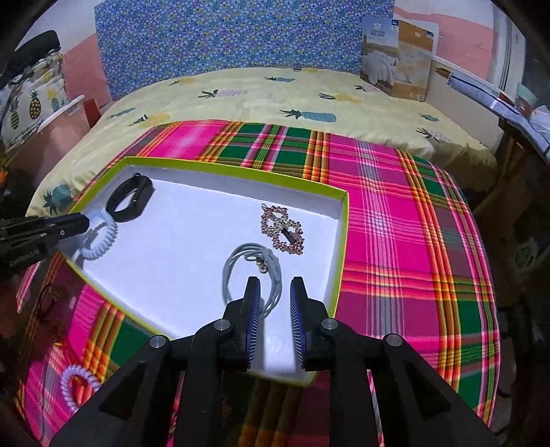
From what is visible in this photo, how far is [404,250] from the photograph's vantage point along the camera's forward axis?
17.3cm

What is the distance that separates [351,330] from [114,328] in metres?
0.17

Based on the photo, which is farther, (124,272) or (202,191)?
(202,191)

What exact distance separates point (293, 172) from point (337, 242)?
11.1cm

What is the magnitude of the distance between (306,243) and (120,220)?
19.6cm

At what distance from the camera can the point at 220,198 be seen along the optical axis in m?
0.21

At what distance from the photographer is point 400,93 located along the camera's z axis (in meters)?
0.88

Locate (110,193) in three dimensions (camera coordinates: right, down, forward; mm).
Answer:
(-213, -49, 213)

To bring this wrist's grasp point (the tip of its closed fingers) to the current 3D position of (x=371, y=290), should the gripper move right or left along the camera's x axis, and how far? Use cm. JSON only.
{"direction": "right", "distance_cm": 7.7}

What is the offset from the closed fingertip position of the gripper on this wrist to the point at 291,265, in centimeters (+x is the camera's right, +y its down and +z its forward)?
(1.3, -0.9, 3.5)

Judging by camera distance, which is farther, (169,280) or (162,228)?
(162,228)

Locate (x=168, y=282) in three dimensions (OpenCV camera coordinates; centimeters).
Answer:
(-8.4, 4.1, 15.1)

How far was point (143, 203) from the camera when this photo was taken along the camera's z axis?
0.20 metres

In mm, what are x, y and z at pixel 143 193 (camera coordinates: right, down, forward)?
(-142, -41, 199)

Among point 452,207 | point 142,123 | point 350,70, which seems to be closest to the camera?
point 452,207

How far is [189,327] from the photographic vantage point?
131 mm

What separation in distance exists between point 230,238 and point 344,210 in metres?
0.10

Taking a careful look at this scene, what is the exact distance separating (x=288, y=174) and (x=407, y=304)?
183mm

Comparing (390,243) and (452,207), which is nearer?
(390,243)

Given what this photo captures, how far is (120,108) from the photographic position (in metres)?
0.75

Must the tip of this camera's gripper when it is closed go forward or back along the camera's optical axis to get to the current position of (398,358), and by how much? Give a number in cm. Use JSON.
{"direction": "back", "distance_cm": 7.4}

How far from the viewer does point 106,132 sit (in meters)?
0.55

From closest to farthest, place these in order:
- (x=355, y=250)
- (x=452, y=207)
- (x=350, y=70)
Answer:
(x=355, y=250), (x=452, y=207), (x=350, y=70)

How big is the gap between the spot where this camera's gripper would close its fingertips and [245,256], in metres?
0.05

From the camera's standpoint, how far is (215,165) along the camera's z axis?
0.647 ft

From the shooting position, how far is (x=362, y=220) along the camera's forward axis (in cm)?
19.5

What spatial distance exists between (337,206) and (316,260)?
53 millimetres
